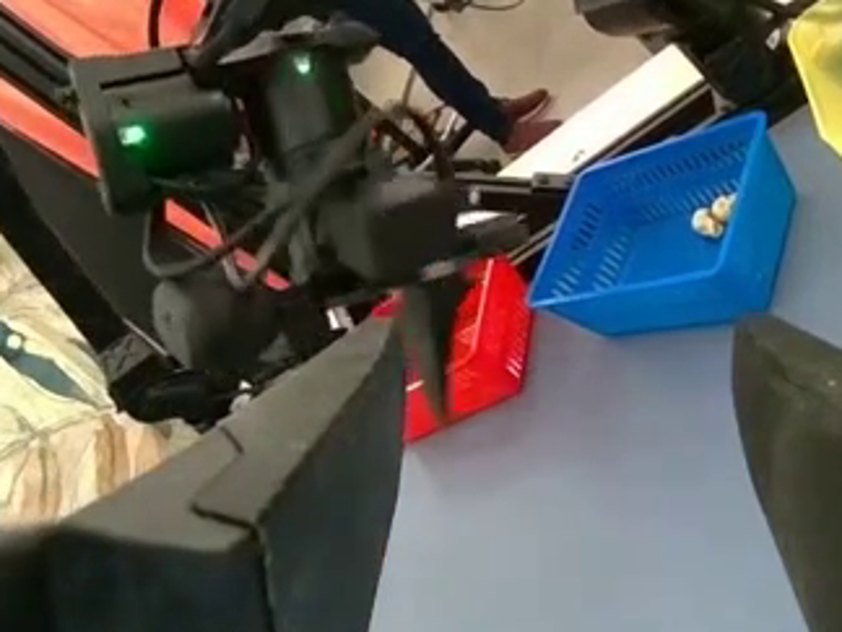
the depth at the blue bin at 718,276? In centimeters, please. Around 42.9 cm.
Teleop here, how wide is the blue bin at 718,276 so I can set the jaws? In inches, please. Around 6.6 in.
